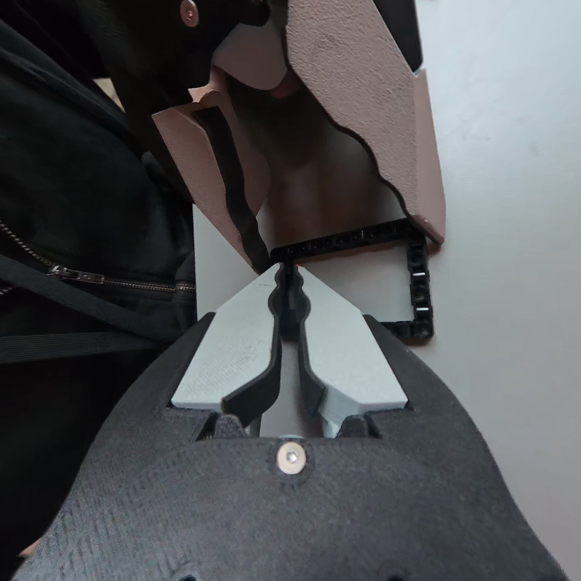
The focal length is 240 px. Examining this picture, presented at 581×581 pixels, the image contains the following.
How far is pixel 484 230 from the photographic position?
0.103 m

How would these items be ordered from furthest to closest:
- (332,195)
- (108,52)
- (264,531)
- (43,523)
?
1. (43,523)
2. (332,195)
3. (108,52)
4. (264,531)

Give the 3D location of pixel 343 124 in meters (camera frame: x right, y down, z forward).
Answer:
(0.018, -0.057, 0.083)

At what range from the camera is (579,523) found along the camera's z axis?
0.278ft

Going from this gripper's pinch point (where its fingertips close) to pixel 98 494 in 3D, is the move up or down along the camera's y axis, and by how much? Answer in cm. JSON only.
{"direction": "down", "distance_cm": 5.4}

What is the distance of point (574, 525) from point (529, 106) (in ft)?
0.511

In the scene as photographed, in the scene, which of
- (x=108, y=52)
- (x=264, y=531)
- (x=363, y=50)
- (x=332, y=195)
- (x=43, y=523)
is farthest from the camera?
(x=43, y=523)

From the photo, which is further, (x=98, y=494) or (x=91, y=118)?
(x=91, y=118)

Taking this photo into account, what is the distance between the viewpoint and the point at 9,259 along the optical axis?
148 mm

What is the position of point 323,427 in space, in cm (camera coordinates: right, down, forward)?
(1.9, 7.8, 13.9)

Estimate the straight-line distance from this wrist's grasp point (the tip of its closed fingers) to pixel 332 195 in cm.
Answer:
5.0

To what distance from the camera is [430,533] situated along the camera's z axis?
0.133 ft

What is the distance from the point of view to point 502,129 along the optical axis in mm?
101

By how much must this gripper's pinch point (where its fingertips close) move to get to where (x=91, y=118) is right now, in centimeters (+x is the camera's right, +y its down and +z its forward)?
(-15.9, -12.3, 4.2)

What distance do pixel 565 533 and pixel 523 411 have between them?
41 mm

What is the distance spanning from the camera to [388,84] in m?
0.073

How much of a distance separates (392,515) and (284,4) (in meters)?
0.143

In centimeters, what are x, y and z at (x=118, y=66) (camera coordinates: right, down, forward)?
(-6.6, -8.7, 9.4)

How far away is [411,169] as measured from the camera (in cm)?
8.6

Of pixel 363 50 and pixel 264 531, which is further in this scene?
pixel 363 50

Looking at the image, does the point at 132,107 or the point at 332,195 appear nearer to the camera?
the point at 132,107

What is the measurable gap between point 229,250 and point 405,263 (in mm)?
129

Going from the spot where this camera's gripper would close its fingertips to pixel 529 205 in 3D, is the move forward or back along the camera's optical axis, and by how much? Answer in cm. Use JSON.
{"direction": "back", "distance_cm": 5.7}

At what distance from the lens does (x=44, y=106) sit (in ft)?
0.564

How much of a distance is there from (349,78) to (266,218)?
0.342ft

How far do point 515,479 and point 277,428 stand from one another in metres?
0.116

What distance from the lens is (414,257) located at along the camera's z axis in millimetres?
113
